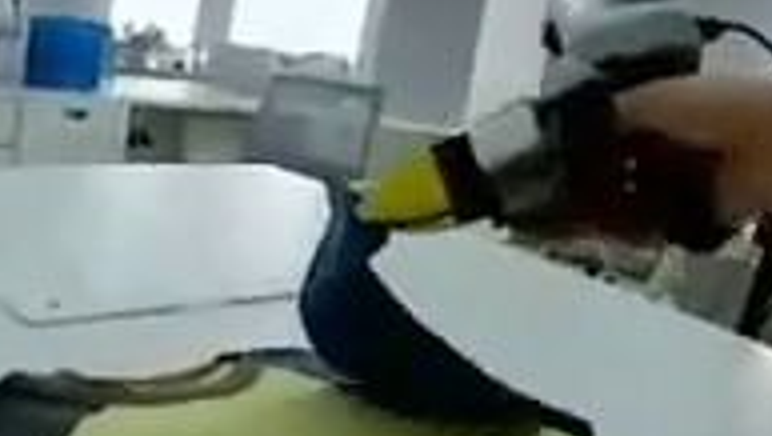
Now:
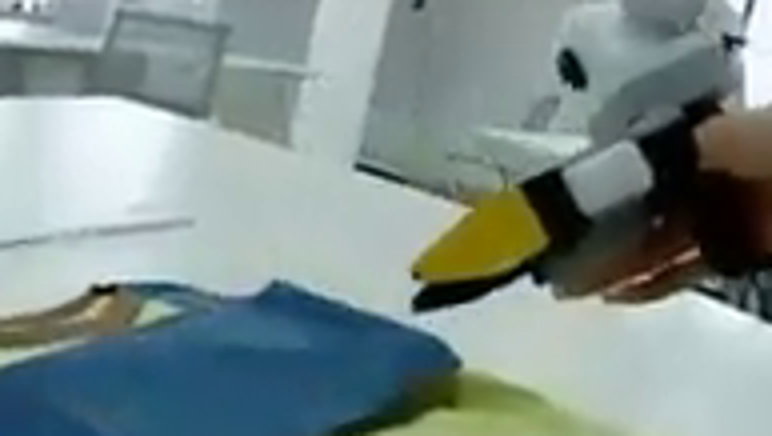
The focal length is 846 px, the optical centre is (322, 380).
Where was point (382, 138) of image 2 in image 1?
hidden
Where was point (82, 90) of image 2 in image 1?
[238, 153]
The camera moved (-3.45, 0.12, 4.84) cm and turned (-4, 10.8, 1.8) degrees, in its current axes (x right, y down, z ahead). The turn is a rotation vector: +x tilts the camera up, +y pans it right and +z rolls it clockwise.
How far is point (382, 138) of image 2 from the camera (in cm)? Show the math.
Match in image 1: hidden, so can't triangulate
Depth by eye: about 539.7 cm
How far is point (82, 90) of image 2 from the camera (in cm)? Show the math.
Match in image 1: (238, 153)
Lens distortion: too large to triangulate
Depth by eye: about 298.2 cm
